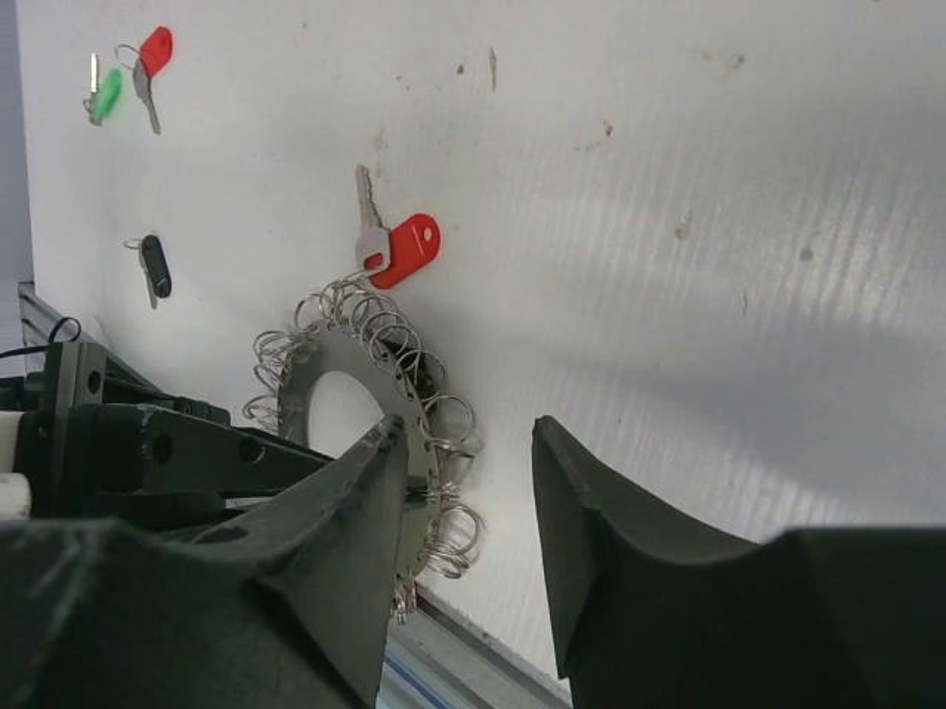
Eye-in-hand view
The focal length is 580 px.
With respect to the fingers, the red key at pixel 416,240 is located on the left.
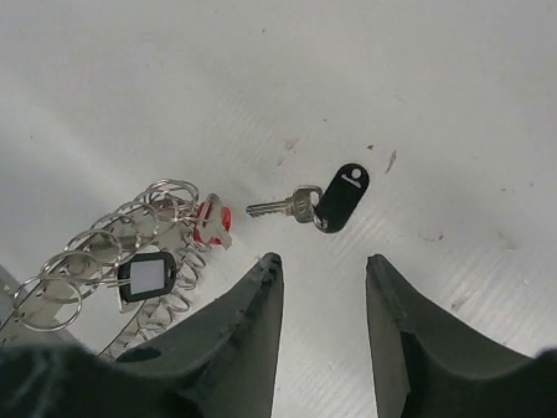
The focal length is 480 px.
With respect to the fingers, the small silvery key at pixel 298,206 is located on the left.
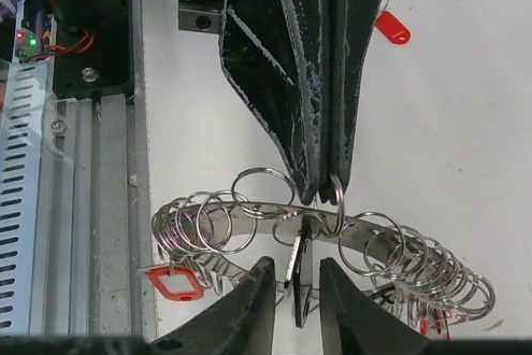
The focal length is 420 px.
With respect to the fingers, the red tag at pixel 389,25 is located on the right.
